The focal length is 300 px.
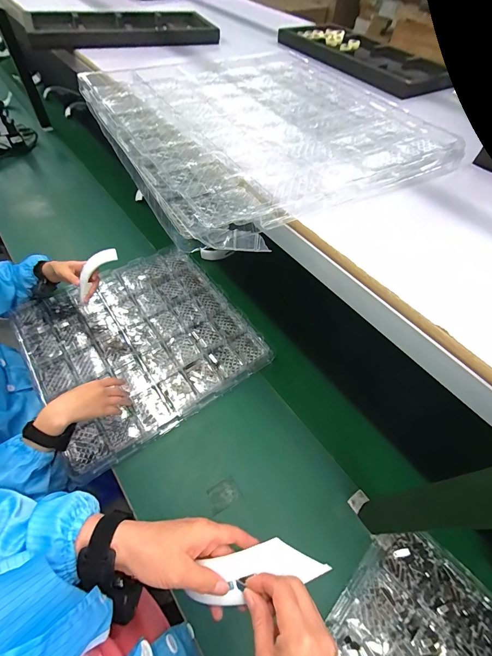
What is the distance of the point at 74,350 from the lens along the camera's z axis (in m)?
0.77

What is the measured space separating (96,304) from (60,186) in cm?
66.7

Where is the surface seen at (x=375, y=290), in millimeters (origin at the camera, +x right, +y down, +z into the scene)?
(153, -44, 360)

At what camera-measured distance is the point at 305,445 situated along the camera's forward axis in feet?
2.21

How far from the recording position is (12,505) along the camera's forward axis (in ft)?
1.02

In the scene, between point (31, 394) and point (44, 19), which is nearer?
point (31, 394)

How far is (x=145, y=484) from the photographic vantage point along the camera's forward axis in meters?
0.61

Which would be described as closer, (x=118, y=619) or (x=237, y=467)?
(x=118, y=619)

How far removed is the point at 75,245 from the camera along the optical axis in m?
1.28

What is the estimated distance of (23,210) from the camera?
1.15m

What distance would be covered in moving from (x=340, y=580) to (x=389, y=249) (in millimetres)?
576

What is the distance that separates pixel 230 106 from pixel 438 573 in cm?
93.2

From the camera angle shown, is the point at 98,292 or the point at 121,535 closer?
the point at 121,535

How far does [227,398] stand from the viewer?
0.74 metres

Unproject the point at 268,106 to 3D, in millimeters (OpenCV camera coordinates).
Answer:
(43, -428, 587)

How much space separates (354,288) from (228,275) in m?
0.75

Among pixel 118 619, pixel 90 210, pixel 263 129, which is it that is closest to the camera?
pixel 118 619

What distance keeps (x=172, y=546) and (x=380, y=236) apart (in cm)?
47.7

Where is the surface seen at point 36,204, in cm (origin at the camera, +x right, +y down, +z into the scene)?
(-79.3, -46.7, 115.0)

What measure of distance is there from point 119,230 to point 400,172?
1.14 meters

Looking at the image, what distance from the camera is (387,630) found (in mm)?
503

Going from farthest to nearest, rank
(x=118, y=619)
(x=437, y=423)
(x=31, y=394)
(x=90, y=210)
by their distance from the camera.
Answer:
1. (x=90, y=210)
2. (x=437, y=423)
3. (x=31, y=394)
4. (x=118, y=619)

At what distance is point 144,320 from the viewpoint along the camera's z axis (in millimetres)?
833
